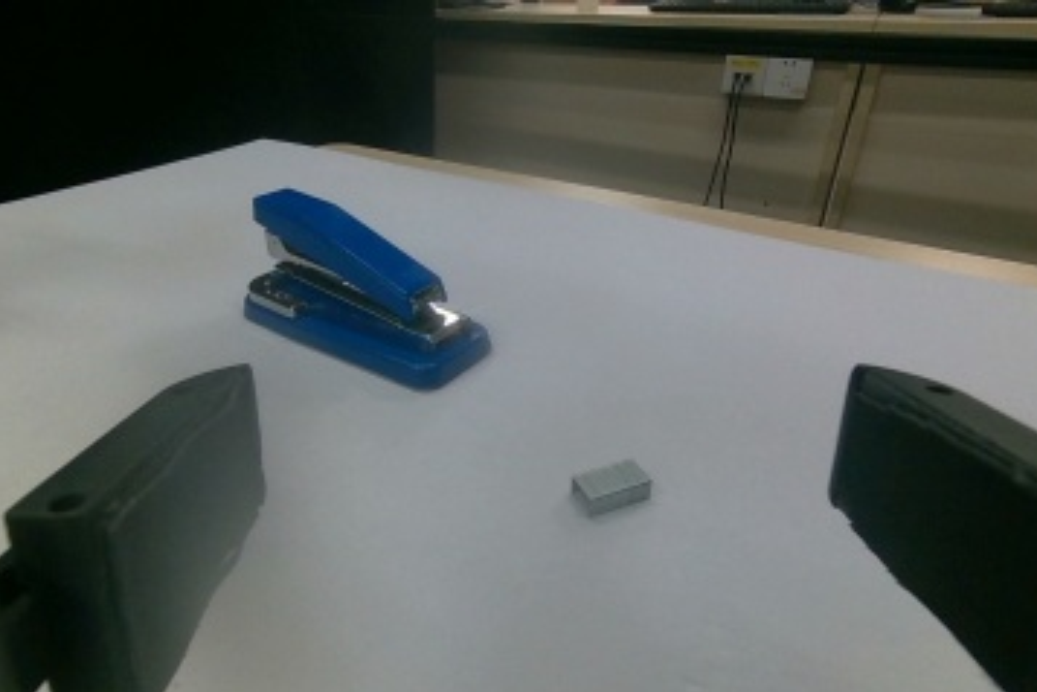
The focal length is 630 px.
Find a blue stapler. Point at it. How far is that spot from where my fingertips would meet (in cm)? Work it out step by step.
Where the fingertips would meet: pixel (536, 396), depth ≈ 11.2 cm
Blue stapler: pixel (350, 298), depth ≈ 29.7 cm
Forward = object depth - fingertip depth = 29.7 - 11.2 = 18.5 cm
Right of the fingertips ≈ -7.3 cm
Down from the fingertips ≈ -3.3 cm
Straight-line distance = √(forward² + right² + down²) = √(18.5² + (-7.3)² + (-3.3)²) = 20.2 cm
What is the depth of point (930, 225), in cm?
128.7
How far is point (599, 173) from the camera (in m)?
1.562
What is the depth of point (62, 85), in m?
0.798
